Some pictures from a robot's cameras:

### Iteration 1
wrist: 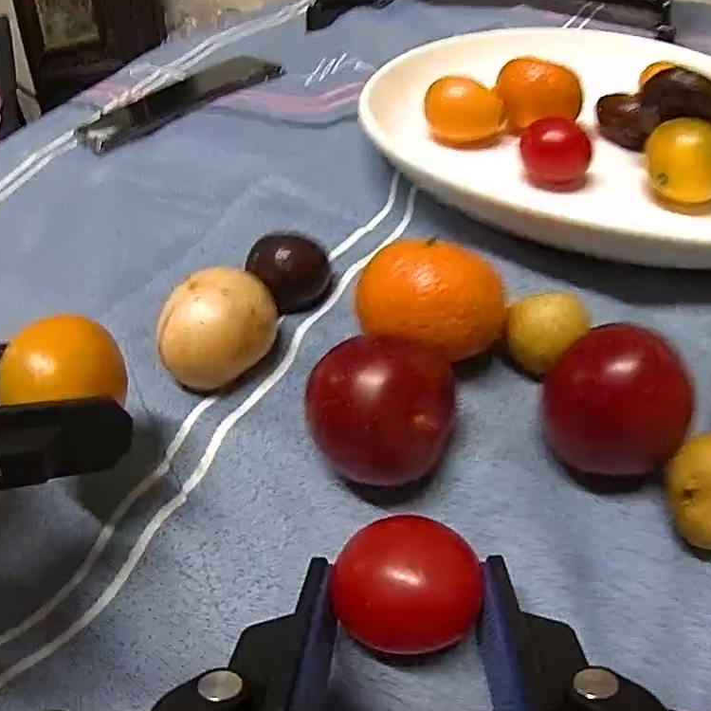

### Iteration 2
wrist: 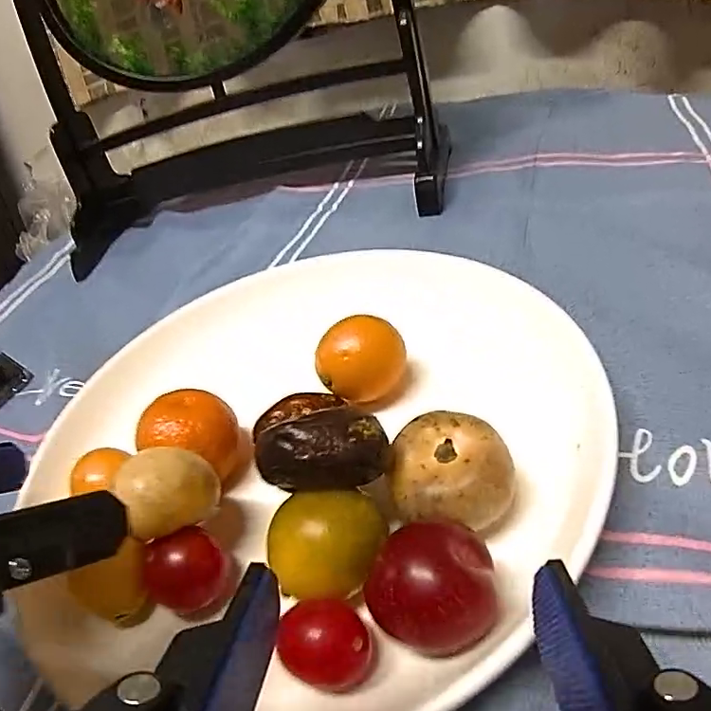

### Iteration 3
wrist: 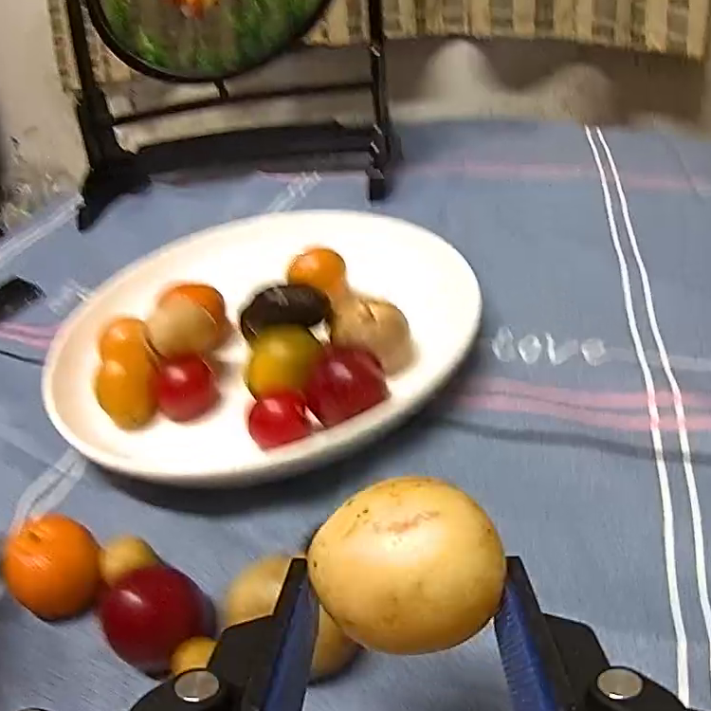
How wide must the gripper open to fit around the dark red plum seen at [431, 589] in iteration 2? 3.8 centimetres
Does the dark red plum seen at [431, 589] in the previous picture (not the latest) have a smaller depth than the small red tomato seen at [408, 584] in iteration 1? No
